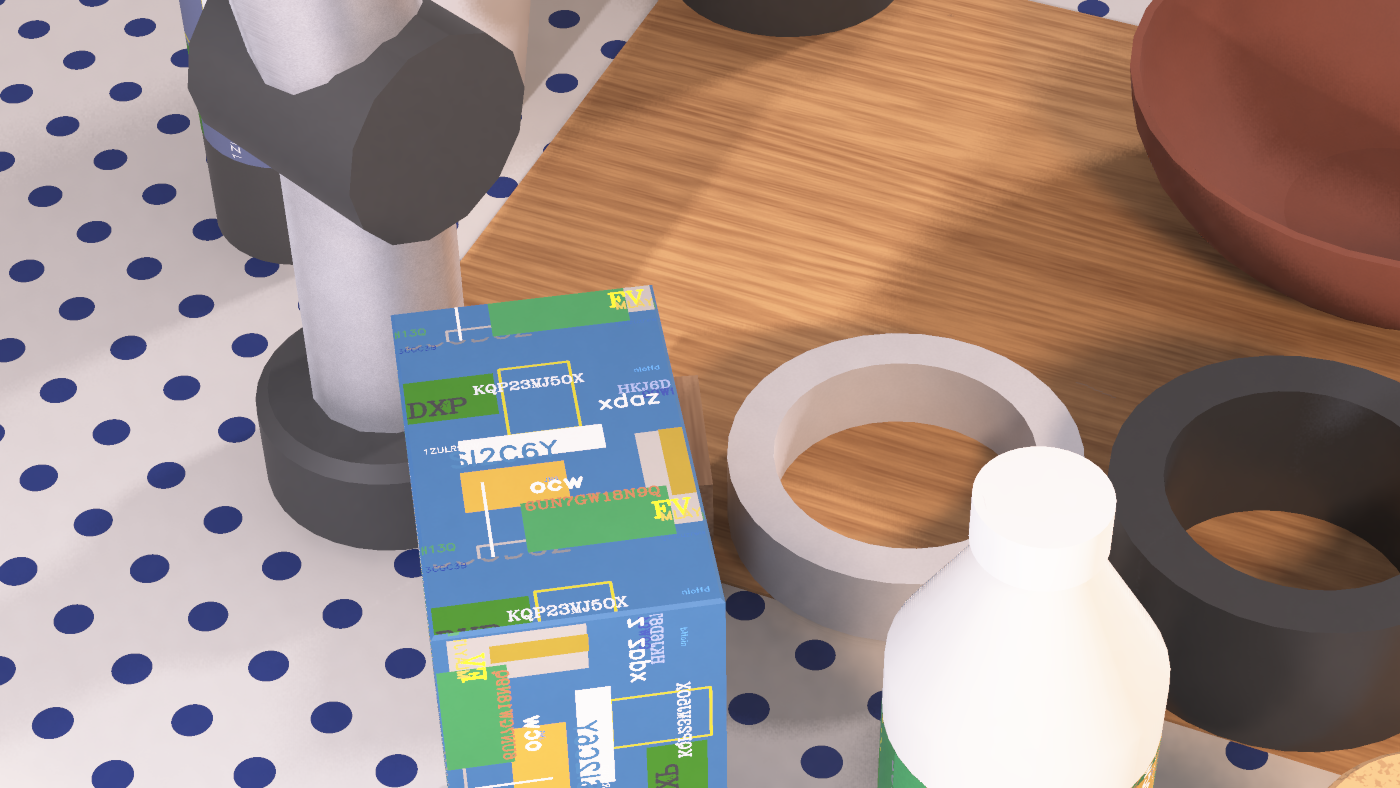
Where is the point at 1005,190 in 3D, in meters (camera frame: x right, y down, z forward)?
(0.102, -0.068, 0.913)

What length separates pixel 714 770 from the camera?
23.29 inches

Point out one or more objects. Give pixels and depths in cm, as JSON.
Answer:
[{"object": "box", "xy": [562, 546], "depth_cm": 56.6}, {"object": "bottle", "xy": [1026, 646], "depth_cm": 57.9}]

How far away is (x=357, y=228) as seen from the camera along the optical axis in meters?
0.730

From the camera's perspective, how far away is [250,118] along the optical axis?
2.339 ft

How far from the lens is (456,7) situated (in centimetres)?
89.2

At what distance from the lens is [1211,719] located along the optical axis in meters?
0.740

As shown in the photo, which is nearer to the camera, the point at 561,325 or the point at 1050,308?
the point at 561,325

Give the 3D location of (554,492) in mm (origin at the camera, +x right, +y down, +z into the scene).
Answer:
(-31, 21, 578)

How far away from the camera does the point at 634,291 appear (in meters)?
0.624

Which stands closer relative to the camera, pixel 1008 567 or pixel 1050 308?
pixel 1008 567

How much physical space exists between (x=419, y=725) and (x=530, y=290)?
0.180 meters

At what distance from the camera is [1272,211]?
89.6 centimetres

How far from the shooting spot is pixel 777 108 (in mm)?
947

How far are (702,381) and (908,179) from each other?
4.72 inches

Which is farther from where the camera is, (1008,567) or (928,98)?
(928,98)

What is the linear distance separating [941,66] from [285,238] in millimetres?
241

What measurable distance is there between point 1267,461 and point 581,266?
23.2 cm
